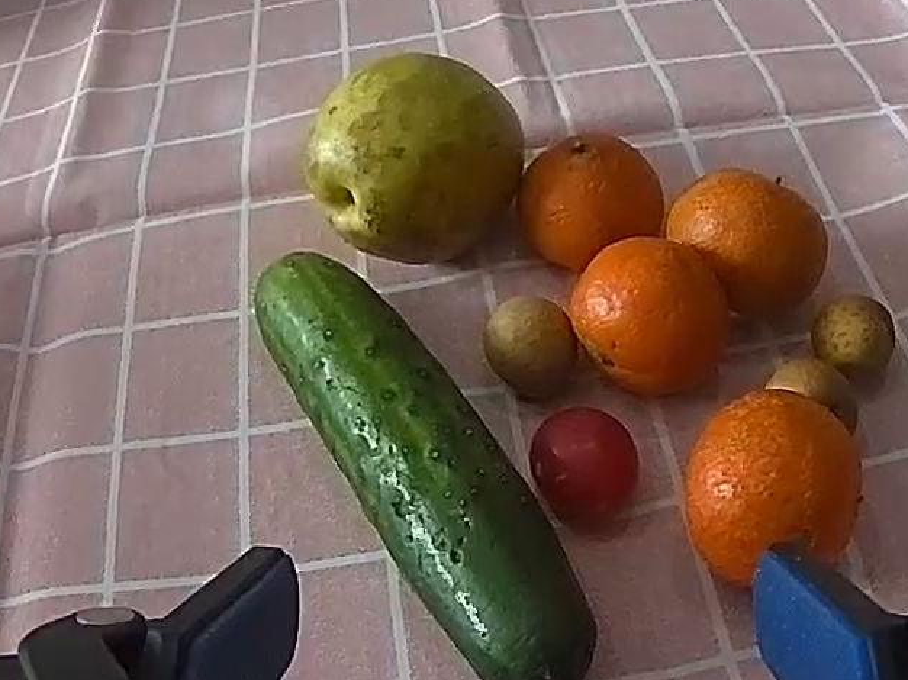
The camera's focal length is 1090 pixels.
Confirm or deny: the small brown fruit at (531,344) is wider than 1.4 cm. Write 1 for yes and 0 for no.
1
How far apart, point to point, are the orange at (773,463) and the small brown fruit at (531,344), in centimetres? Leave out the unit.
8
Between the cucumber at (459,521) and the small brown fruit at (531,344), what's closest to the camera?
cucumber
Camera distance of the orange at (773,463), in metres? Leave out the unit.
0.23
